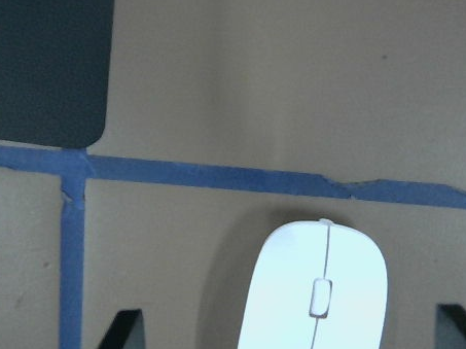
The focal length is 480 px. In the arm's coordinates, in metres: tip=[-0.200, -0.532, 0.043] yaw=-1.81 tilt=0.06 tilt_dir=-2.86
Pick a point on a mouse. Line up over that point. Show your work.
Mouse: pixel (314, 317)
Spot straight below the gripper: (278, 276)
Error right in the image ≈ 0.015 m
Error up in the image ≈ -0.018 m
Image right, in the arm's axes = (cos(yaw), sin(yaw)) = (cos(-1.81), sin(-1.81)) = (-0.237, -0.972)
Image up, in the arm's axes = (-sin(yaw), cos(yaw)) = (0.972, -0.237)
Move = error right × image right + error up × image up = 0.015 × (-0.237, -0.972) + (-0.018) × (0.972, -0.237) = (-0.021, -0.010) m
Target = tip + move = (-0.200, -0.532) + (-0.021, -0.010) = (-0.221, -0.542) m
Distance to move = √((-0.021)² + (-0.010)²) = 0.023 m
Lined up already (within 0.02 m)? 0.023 ≥ 0.02, so no
